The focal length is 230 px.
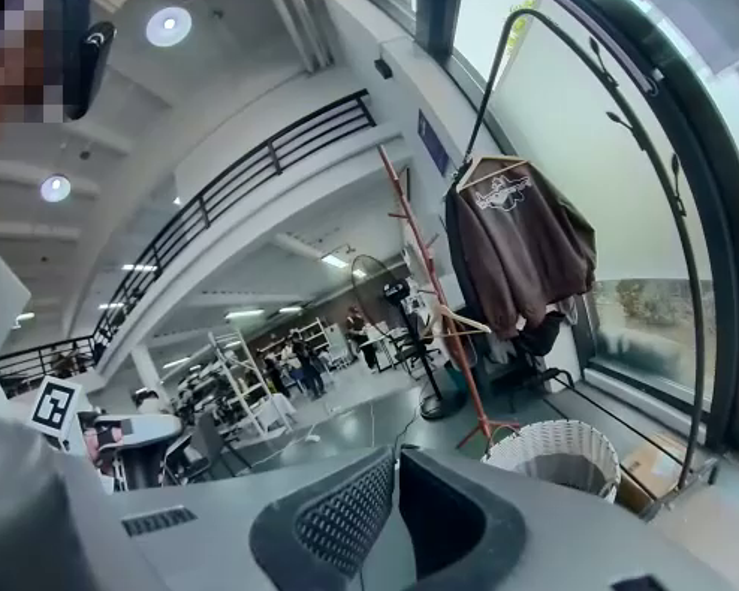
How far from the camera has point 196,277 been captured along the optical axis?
2.779 m

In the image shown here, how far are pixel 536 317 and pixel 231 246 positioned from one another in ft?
10.265

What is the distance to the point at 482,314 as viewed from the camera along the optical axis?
935 mm

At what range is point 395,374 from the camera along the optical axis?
3938 millimetres

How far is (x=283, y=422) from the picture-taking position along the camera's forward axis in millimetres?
3179

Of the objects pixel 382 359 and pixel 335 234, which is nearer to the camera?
pixel 335 234

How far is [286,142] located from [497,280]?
3.165m

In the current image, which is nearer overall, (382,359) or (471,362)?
(471,362)

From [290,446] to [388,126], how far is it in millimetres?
3627

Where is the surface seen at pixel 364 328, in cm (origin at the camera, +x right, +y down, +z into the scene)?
(-12.1, 71.2, 488.7)

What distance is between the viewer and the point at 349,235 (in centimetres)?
442.0

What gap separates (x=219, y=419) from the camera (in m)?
2.831

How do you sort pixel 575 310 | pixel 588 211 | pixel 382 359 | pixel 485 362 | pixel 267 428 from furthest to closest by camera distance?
pixel 382 359
pixel 267 428
pixel 485 362
pixel 575 310
pixel 588 211

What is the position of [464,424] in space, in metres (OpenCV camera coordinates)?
(0.633, 0.860, 1.278)

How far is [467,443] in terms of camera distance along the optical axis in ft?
3.515

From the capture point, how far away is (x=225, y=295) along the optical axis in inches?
162.54

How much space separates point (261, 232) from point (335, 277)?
2665mm

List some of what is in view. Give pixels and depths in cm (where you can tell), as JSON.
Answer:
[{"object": "basket", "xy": [557, 461], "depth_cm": 46.5}, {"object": "red coat stand", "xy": [437, 304]}, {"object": "brown garment", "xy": [512, 244], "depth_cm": 84.0}]
